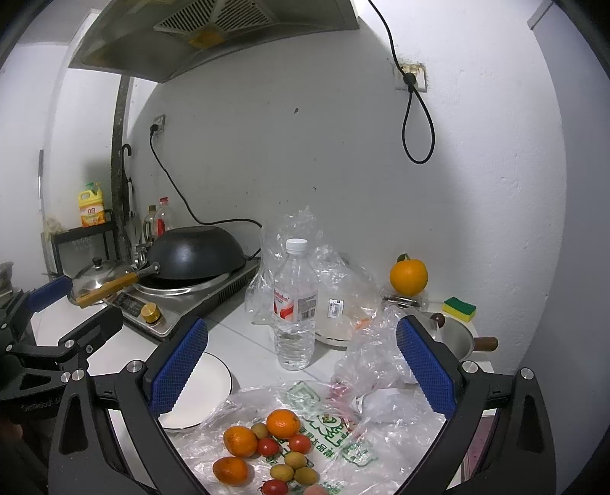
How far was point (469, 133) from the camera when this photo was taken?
448mm

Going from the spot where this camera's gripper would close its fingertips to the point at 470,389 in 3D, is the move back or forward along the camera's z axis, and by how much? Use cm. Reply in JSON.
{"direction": "back", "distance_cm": 7.8}

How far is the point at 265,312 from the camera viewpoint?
50.6 cm

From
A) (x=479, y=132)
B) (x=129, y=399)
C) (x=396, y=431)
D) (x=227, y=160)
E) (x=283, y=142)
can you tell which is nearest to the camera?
(x=129, y=399)

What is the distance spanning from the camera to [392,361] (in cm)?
25.3

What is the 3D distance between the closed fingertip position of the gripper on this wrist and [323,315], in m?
0.32

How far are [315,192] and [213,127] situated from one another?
0.45m

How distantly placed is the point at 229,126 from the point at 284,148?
231mm

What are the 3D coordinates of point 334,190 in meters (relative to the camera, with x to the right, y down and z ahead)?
(0.089, -0.159, 0.626)

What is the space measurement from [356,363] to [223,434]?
201 mm

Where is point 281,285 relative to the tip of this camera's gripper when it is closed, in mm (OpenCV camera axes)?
(-31, 17, 217)

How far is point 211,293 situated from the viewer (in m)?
0.49

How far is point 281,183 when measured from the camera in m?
0.68

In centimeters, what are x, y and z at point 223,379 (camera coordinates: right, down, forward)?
(-12.4, 20.7, 31.6)

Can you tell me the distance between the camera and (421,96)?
1.541 feet

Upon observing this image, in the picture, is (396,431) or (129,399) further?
(396,431)

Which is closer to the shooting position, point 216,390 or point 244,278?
point 216,390

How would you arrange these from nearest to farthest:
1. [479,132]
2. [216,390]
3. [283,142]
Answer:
1. [216,390]
2. [479,132]
3. [283,142]

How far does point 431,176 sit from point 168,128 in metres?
1.00

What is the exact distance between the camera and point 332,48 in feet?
1.67

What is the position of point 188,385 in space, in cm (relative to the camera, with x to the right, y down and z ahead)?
(-18.5, 22.5, 30.4)

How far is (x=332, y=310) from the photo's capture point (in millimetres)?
437

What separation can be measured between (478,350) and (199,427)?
18.33 inches

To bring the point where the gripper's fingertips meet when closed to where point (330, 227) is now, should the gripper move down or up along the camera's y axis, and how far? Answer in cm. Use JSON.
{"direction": "up", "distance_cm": 9.6}

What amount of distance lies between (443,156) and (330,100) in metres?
0.34

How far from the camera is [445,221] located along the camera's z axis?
0.53 metres

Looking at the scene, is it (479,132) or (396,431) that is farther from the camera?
(479,132)
